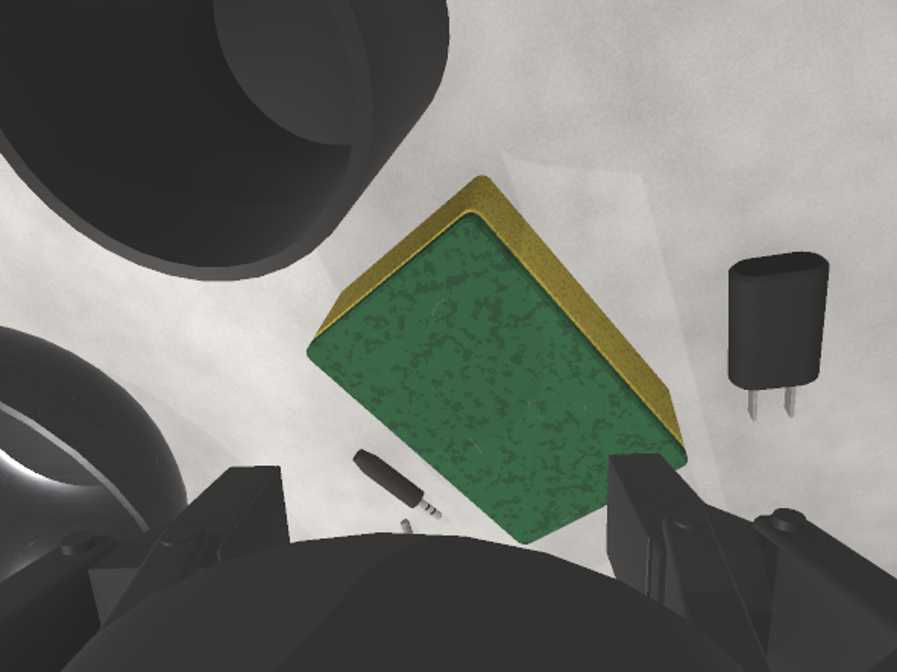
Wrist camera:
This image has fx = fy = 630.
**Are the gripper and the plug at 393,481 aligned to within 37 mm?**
No.

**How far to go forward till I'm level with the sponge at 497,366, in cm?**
~6.7 cm.

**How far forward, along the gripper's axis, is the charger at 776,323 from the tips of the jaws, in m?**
~0.081 m.

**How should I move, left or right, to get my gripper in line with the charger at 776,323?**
Right.

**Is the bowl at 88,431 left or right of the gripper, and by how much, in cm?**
Left by 11.6 cm.

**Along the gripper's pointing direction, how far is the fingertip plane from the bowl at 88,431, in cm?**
~6.9 cm.

